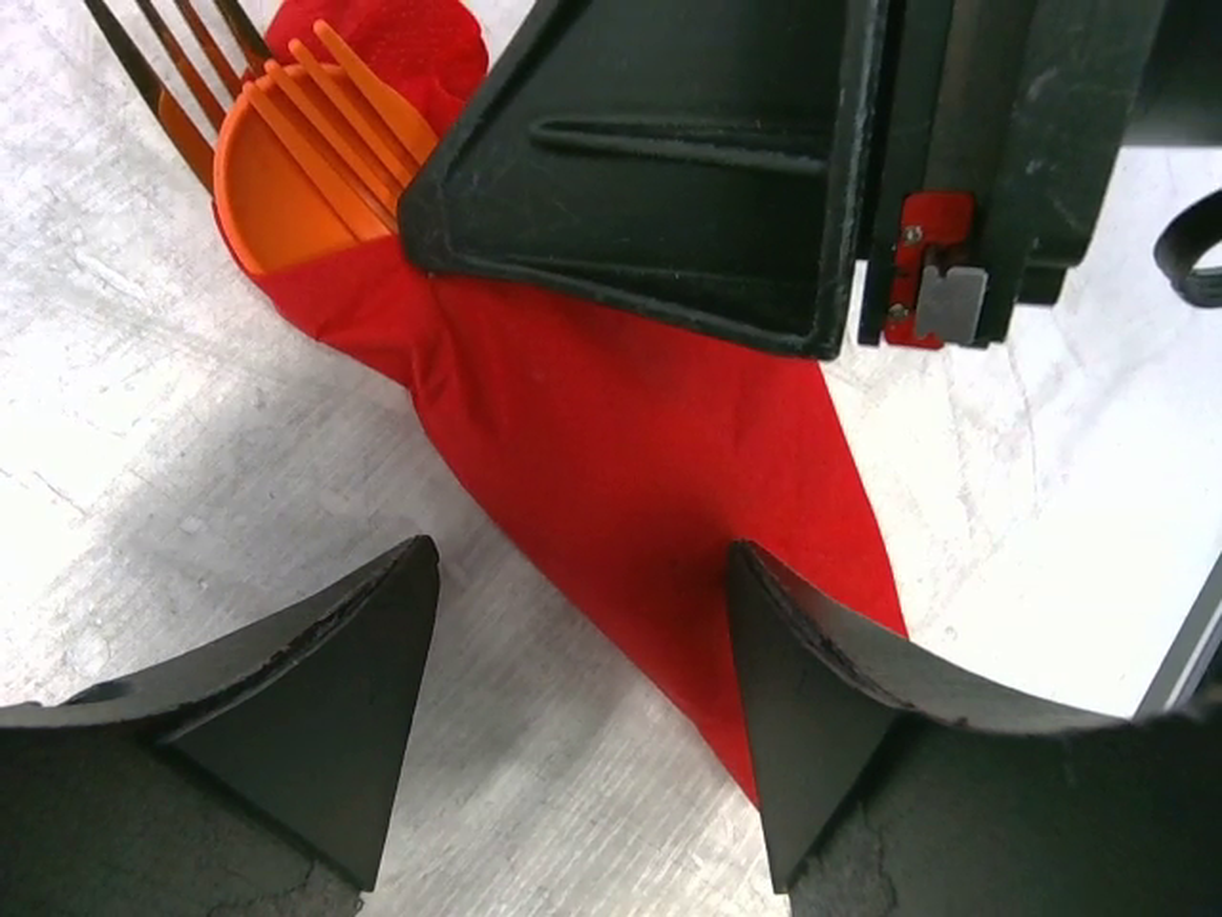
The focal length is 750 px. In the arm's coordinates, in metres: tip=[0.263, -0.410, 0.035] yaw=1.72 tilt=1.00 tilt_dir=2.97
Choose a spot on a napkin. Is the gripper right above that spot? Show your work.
Napkin: pixel (625, 444)
Where the gripper would land: (567, 550)
Offset right in the image ≈ 0.008 m
Offset up in the image ≈ 0.022 m
Image right, in the arm's axes = (cos(yaw), sin(yaw)) = (cos(1.72), sin(1.72)) = (-0.149, 0.989)
Image up, in the arm's axes = (-sin(yaw), cos(yaw)) = (-0.989, -0.149)
Move = offset right × image right + offset up × image up = 0.008 × (-0.149, 0.989) + 0.022 × (-0.989, -0.149) = (-0.023, 0.005) m
Target = tip + move = (0.263, -0.410) + (-0.023, 0.005) = (0.240, -0.405) m
Distance to move = √((-0.023)² + 0.005²) = 0.024 m
Lined up (within 0.02 m)? 0.024 ≥ 0.02, so no
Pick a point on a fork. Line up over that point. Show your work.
Fork: pixel (379, 167)
Where the gripper would land: (567, 550)
Offset right in the image ≈ -0.041 m
Offset up in the image ≈ 0.069 m
Image right, in the arm's axes = (cos(yaw), sin(yaw)) = (cos(1.72), sin(1.72)) = (-0.149, 0.989)
Image up, in the arm's axes = (-sin(yaw), cos(yaw)) = (-0.989, -0.149)
Move = offset right × image right + offset up × image up = -0.041 × (-0.149, 0.989) + 0.069 × (-0.989, -0.149) = (-0.062, -0.051) m
Target = tip + move = (0.263, -0.410) + (-0.062, -0.051) = (0.201, -0.461) m
Distance to move = √((-0.062)² + (-0.051)²) = 0.080 m
Lined up already (within 0.02 m)? 0.080 ≥ 0.02, so no
